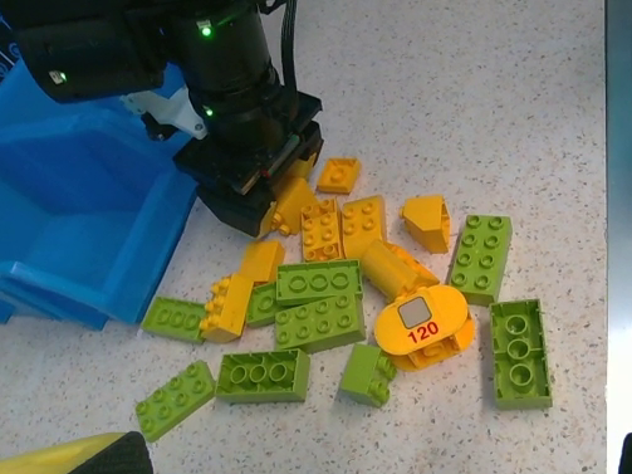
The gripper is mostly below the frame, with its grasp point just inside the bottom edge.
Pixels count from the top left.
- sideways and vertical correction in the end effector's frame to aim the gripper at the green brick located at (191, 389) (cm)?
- The alignment correction needed for the green brick located at (191, 389) in the gripper's frame is 14.7cm to the left and 17.0cm down.
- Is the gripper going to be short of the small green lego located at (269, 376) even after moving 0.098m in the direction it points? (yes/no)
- yes
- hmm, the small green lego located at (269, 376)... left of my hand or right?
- Left, I think.
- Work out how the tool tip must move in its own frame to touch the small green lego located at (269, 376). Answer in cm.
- The gripper should go 8.1cm to the left, 14.4cm down and 20.7cm forward.
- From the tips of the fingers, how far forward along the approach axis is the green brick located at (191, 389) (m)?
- Around 0.224m to go.
